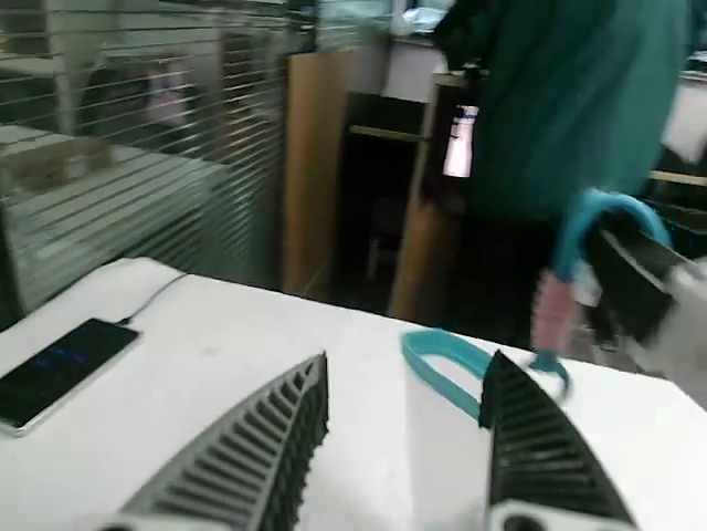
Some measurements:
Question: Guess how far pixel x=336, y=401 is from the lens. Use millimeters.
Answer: 503 mm

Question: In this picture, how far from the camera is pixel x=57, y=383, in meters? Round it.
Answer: 0.49 m

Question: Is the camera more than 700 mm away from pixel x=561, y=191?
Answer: yes

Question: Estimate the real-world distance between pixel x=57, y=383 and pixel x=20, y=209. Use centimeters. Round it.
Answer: 26 cm

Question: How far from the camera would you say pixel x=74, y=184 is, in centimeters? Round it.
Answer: 70 cm

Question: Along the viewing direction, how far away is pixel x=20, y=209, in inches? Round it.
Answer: 25 in

